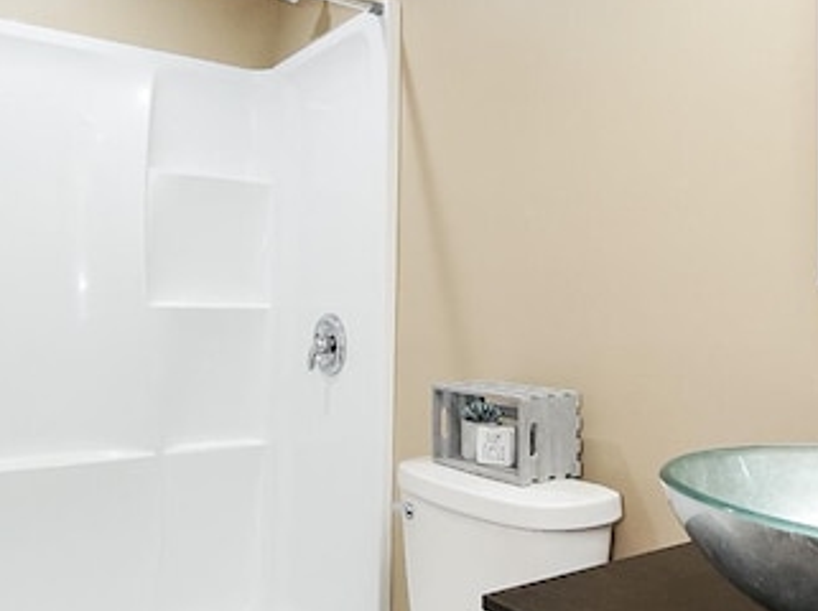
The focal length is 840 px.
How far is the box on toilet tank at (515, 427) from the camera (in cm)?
146.7
